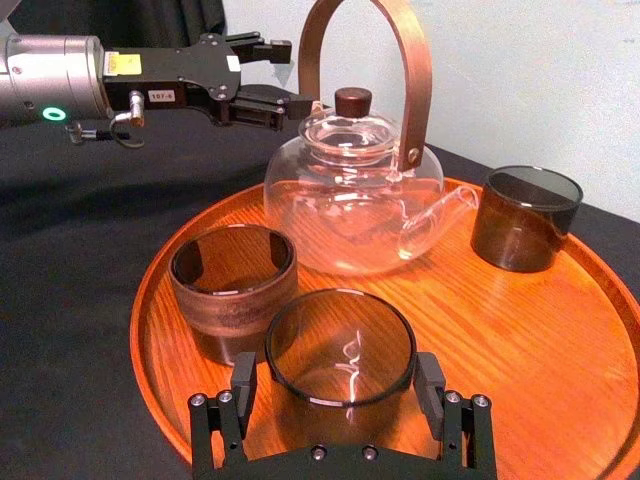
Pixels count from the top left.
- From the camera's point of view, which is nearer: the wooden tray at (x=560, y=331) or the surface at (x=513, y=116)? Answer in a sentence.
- Looking at the wooden tray at (x=560, y=331) and the surface at (x=513, y=116), the camera sits closer to the wooden tray at (x=560, y=331).
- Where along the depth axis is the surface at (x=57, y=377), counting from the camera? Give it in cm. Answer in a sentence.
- The distance from the camera to the surface at (x=57, y=377) is 23.3 centimetres.
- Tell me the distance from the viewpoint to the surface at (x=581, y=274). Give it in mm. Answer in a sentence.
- The surface at (x=581, y=274) is at a depth of 298 millimetres.
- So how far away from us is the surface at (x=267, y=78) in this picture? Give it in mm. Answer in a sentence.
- The estimated depth of the surface at (x=267, y=78) from the camera is 830 millimetres.
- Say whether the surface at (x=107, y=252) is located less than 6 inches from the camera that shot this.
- Nope.
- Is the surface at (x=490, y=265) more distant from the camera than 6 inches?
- Yep.
